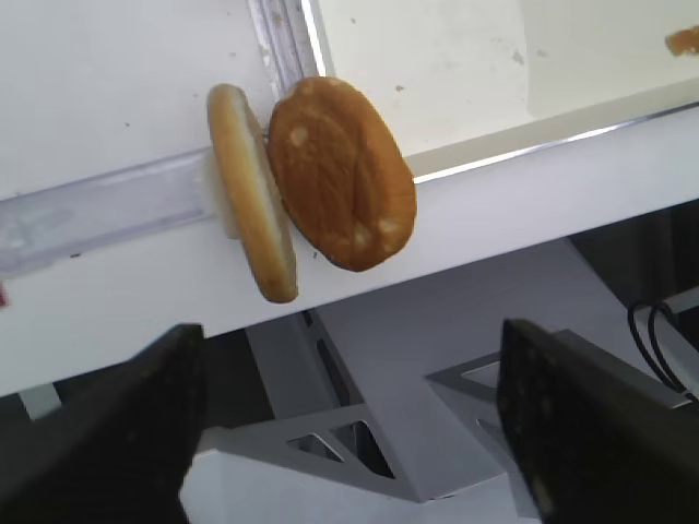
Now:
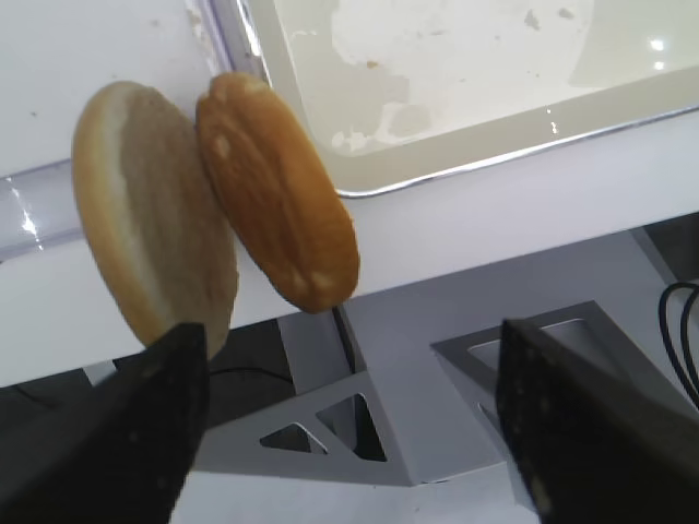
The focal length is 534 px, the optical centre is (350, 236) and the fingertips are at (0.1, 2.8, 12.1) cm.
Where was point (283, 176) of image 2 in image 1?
[362, 139]
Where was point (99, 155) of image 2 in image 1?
[233, 119]
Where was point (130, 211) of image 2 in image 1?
[256, 159]
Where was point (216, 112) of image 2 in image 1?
[299, 107]
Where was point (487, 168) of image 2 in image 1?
[491, 167]
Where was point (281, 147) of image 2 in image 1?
[362, 119]
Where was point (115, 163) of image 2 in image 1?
[244, 124]
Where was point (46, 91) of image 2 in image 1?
[140, 107]
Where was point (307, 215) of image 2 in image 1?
[381, 168]
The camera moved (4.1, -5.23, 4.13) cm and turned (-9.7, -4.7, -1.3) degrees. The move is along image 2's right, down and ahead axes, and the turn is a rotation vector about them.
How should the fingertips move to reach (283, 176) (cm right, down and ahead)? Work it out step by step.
In image 1: (362, 139)
Lens distortion: small
Without the rotation = (362, 139) rotated by (9.7, 4.7, 1.3) degrees = (411, 42)
Shift in y = 42 − 176 = -134 px
Pixels from centre = 42 − 236 = -194 px
Depth = (focal length × move down − pixels from centre × move ahead) / shift = (534 × (-5.23) − (-194) × 4.13) / (-134) = (-2792.82 − (-801.22)) / (-134) = -1991.6 / (-134) = 14.9 cm
Right of the camera = (x − centre x) × depth / focal length = (283 − 350) × 14.9 / 534 = -1.9 cm
Down from the camera = (y − centre y) × depth / focal length = (176 − 236) × 14.9 / 534 = -1.7 cm
Offset = (right, down, depth) − fingertips = (-1.9, -1.7, 14.9) − (0.1, 2.8, 12.1) = (-2.0, -4.5, 2.8) cm
Would closing now pinch that exact spot? no
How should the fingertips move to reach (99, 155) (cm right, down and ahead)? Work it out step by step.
In image 1: (233, 119)
Lens distortion: small
Without the rotation = (233, 119) rotated by (9.7, 4.7, 1.3) degrees = (277, 20)
Shift in x = 277 − 99 = 178 px
Pixels from centre = 277 − 350 = -73 px
Depth = (focal length × move right − pixels from centre × move ahead) / shift = (534 × 4.1 − (-73) × 4.13) / 178 = (2189.4 − (-301.49)) / 178 = 2490.89 / 178 = 14.0 cm
Right of the camera = (x − centre x) × depth / focal length = (99 − 350) × 14.0 / 534 = -6.6 cm
Down from the camera = (y − centre y) × depth / focal length = (155 − 236) × 14.0 / 534 = -2.1 cm
Offset = (right, down, depth) − fingertips = (-6.6, -2.1, 14.0) − (0.1, 2.8, 12.1) = (-6.7, -4.9, 1.9) cm
Would closing now pinch that exact spot? no
